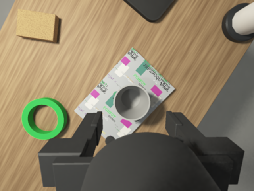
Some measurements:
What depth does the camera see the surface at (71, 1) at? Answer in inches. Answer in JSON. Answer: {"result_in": 15.8}
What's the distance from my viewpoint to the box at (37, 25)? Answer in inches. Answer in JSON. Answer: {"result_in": 15.1}
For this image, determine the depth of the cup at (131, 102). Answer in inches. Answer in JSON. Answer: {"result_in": 16.2}
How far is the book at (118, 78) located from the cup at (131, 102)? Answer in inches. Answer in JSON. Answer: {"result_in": 2.7}
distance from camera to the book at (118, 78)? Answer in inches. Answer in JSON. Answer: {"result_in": 16.1}
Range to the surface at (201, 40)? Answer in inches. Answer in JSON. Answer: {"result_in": 16.3}
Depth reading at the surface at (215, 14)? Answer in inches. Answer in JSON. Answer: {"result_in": 16.0}
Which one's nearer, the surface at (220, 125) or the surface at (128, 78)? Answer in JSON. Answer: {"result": "surface at (128, 78)"}
